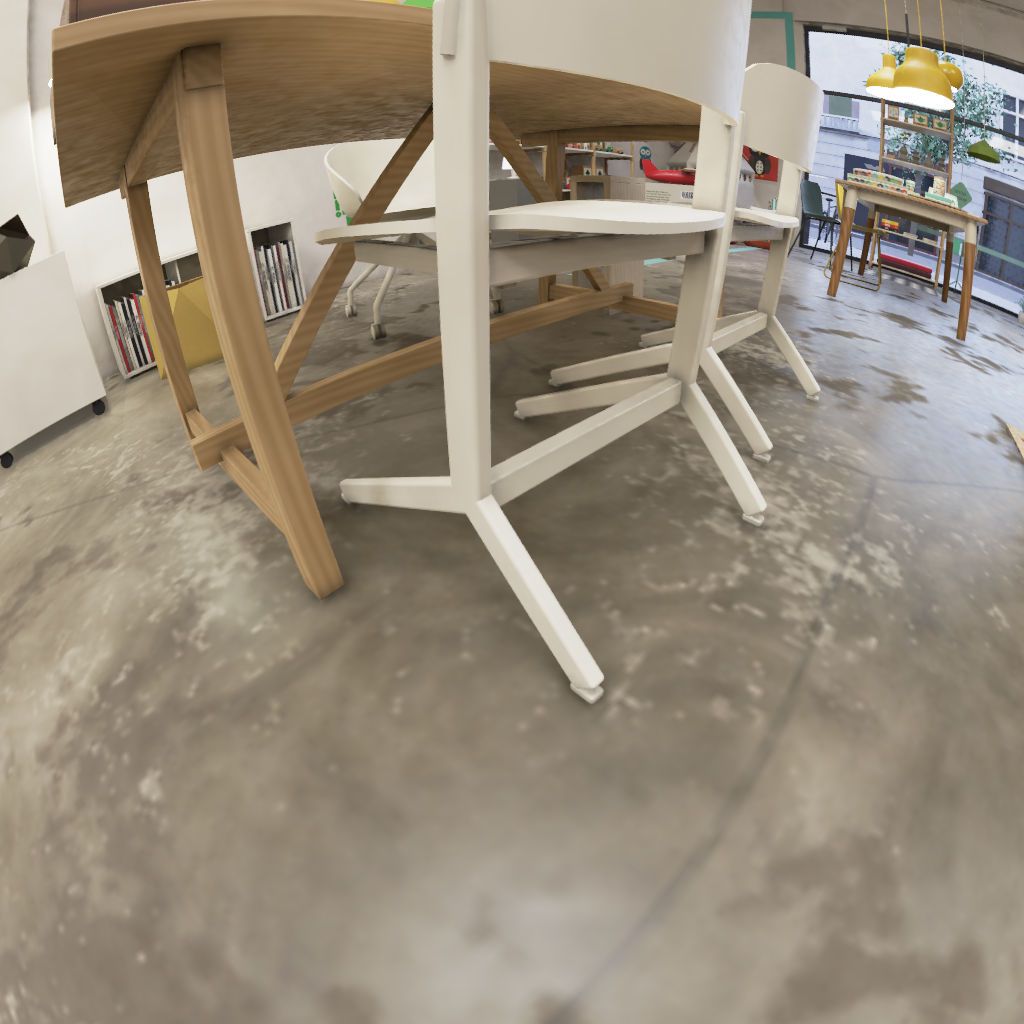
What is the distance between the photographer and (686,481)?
2.838 ft

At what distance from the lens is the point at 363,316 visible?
6.638ft

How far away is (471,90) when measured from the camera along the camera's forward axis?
0.26 metres

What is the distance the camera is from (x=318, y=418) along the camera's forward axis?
1169 mm

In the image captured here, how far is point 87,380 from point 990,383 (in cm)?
362.2

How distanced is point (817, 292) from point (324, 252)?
9.818 ft

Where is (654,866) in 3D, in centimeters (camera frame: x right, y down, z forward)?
(13.2, 32.8, 36.9)

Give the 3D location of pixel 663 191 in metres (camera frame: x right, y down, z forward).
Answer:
(1.055, -2.231, 2.877)

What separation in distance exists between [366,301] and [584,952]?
8.467ft

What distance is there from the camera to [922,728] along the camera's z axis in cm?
42.3

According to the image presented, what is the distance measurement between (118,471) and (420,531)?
959mm

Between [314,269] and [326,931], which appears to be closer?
[326,931]

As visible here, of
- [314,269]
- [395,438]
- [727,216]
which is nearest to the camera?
[727,216]

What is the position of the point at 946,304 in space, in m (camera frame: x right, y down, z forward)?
(3.794, -1.812, 2.925)

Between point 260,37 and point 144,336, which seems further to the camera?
point 144,336

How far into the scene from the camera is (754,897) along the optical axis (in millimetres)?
325

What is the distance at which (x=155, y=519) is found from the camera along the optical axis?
0.86 m

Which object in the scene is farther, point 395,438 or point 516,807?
point 395,438

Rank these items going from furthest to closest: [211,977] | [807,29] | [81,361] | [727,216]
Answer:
[807,29] → [81,361] → [727,216] → [211,977]

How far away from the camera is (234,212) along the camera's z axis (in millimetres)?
391

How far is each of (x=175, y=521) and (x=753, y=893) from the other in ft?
3.58

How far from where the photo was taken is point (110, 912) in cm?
28.2

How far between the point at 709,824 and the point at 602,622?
0.947ft
